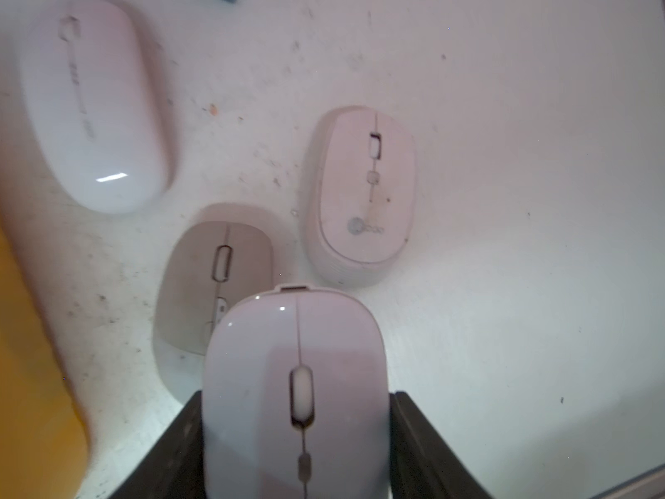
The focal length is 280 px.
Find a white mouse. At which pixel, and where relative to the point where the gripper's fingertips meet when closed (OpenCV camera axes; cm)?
(265,345), offset (-1.2, -2.5, -1.6)

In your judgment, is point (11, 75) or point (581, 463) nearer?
point (11, 75)

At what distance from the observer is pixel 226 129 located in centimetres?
16.9

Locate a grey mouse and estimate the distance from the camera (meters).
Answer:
(213, 259), 0.144 meters

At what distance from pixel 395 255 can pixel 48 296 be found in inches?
8.17

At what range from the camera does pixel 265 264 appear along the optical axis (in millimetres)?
153

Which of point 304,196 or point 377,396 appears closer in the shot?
point 377,396

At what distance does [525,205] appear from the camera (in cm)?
20.7

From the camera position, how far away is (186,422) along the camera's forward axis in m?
0.07

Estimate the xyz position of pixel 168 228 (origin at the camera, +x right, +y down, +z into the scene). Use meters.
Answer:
(-0.103, -0.012, 0.165)

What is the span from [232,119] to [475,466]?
10.84 inches

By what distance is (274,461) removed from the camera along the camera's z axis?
0.07m

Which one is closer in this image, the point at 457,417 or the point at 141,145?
the point at 141,145

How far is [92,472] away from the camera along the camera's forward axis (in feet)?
0.53

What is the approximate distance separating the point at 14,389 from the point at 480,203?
0.922ft

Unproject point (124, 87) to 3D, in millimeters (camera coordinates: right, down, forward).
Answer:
(-111, -81, 139)

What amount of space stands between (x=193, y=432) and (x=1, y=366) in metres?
0.13

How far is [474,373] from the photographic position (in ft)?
0.67

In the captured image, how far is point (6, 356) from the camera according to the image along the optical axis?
0.400ft
